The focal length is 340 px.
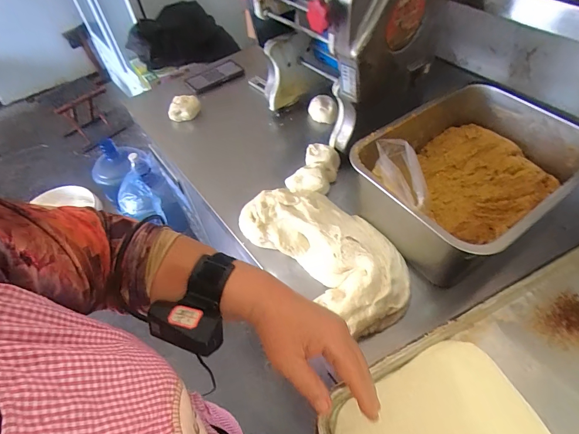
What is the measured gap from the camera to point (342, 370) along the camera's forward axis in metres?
0.286

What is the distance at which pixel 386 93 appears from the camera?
2.219 feet

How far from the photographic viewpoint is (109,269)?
0.317 meters

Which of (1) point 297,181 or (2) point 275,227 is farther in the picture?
(1) point 297,181

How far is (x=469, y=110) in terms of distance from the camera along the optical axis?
66.2 centimetres

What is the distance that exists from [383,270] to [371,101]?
0.327 m

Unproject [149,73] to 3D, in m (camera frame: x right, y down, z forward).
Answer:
(-0.495, -0.510, 1.195)

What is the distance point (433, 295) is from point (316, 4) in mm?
515

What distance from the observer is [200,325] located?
0.301 meters

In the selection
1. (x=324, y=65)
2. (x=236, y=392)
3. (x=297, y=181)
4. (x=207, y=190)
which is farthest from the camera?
(x=236, y=392)

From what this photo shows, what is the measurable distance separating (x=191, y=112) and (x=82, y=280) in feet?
2.168

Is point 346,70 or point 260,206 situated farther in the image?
point 260,206

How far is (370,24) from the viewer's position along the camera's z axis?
1.718 ft

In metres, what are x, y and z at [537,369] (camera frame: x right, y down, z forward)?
(0.274, 0.169, 0.375)

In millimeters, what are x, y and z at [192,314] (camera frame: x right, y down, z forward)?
(-89, 89, 309)

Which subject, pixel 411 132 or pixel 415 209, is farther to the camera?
pixel 411 132

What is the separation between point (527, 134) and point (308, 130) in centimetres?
47.0

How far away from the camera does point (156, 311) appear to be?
0.314 metres

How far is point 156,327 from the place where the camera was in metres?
0.314

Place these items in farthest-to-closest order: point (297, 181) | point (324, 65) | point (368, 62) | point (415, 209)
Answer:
point (324, 65) > point (297, 181) > point (368, 62) > point (415, 209)

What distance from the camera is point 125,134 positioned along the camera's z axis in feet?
6.856

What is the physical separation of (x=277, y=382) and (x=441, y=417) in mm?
946

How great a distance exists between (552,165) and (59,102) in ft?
7.508
